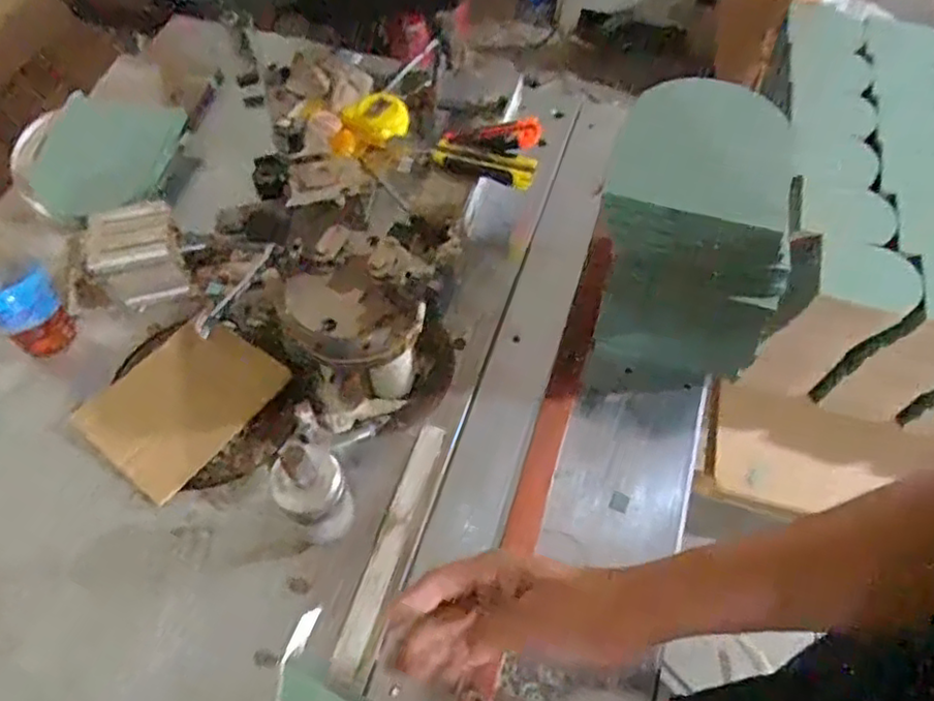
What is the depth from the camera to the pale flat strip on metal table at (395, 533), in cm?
59.1
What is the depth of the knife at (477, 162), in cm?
75.8
